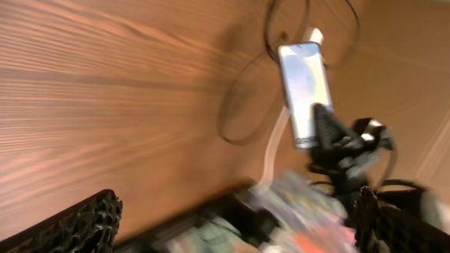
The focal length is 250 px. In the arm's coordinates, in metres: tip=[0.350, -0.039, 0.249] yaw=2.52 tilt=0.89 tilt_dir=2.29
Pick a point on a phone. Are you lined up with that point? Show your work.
Phone: at (307, 91)
Going straight down, the gripper lands at: (26, 41)
Error right in the image ≈ 0.269 m
Error up in the image ≈ -0.108 m
Image right, in the arm's axes = (cos(yaw), sin(yaw)) = (cos(2.52), sin(2.52)) = (-0.813, 0.582)
Image up, in the arm's axes = (-sin(yaw), cos(yaw)) = (-0.582, -0.813)
Move = error right × image right + error up × image up = 0.269 × (-0.813, 0.582) + (-0.108) × (-0.582, -0.813) = (-0.156, 0.244) m
Target = tip + move = (0.350, -0.039) + (-0.156, 0.244) = (0.194, 0.205) m
Length of the move = √((-0.156)² + 0.244²) = 0.290 m
Lined up (within 0.02 m)? 0.290 ≥ 0.02, so no
